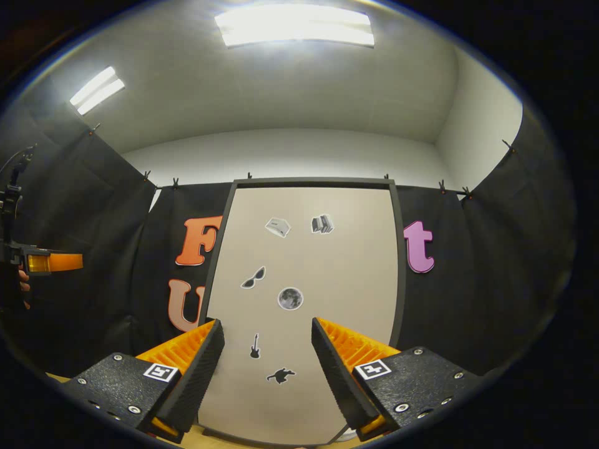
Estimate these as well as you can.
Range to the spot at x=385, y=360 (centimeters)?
6.9 centimeters.
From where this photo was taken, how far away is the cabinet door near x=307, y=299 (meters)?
0.337 meters.
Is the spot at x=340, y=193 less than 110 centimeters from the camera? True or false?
True.
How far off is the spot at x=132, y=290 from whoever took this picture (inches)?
30.0 inches.
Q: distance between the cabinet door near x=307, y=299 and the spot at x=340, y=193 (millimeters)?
267 millimeters.
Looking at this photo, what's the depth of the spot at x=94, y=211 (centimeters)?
67.3 centimeters.
